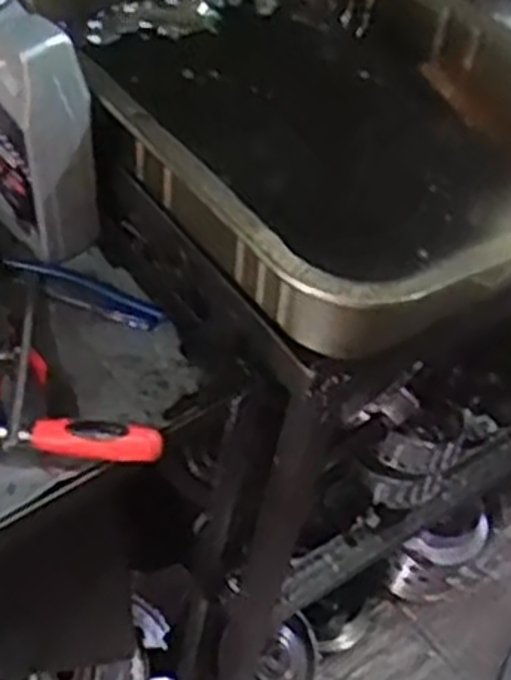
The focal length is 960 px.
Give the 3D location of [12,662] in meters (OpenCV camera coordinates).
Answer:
(-0.219, 0.290, 0.869)

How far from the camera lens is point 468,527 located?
1.450m

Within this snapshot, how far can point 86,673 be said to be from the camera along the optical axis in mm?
900

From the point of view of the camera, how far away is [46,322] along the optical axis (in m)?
0.763

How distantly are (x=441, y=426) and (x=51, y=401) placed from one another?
46.4 centimetres

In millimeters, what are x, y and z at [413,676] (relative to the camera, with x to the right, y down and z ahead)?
(225, 482, 1414)

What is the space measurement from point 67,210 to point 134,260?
69mm

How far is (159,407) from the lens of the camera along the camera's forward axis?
0.710 metres

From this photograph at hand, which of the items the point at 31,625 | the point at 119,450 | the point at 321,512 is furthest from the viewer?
the point at 321,512

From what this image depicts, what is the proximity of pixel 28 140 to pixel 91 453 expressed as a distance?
238mm

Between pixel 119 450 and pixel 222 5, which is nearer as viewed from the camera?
pixel 119 450

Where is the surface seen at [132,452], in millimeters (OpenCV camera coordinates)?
(-83, 76, 651)

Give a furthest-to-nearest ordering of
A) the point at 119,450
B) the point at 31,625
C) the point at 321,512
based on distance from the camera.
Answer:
the point at 321,512 > the point at 31,625 > the point at 119,450

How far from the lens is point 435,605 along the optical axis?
4.812 ft

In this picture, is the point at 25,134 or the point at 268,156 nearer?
the point at 25,134

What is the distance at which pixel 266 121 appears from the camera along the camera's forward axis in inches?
34.65

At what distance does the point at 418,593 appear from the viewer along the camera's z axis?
1.463 m

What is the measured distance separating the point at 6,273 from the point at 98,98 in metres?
0.165

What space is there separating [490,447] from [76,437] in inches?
24.19

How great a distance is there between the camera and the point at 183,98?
89.3 centimetres

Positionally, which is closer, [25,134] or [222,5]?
[25,134]

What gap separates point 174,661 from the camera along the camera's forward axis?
3.471 feet

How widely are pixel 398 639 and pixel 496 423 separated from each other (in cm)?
45.8
